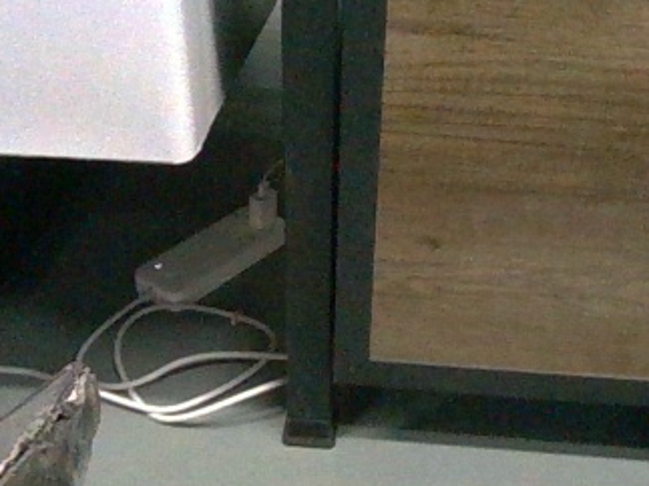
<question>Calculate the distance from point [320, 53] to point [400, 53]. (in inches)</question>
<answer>Approximately 2 in</answer>
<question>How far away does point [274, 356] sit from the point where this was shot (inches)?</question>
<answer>Approximately 33 in</answer>
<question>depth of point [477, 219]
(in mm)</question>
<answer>Approximately 605 mm</answer>
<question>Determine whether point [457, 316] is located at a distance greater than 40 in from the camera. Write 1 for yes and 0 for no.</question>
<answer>0</answer>
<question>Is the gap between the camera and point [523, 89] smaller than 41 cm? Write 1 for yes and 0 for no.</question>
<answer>0</answer>
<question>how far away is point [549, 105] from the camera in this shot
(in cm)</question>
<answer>Approximately 55 cm</answer>
